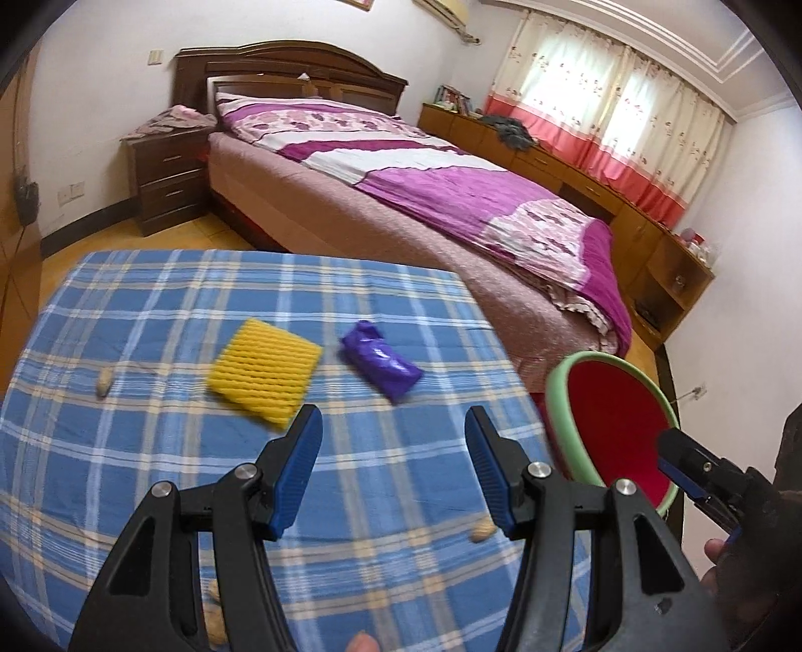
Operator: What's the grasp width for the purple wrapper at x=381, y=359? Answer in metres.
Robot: The purple wrapper at x=381, y=359: about 0.036 m.
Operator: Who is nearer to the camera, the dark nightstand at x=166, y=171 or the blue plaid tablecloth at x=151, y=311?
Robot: The blue plaid tablecloth is closer to the camera.
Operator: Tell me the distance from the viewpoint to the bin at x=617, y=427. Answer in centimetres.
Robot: Depth: 37.6 cm.
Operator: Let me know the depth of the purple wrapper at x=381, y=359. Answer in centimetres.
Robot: Its depth is about 26.1 cm.
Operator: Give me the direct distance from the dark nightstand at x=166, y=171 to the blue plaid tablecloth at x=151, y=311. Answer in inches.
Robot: I get 55.5 in.
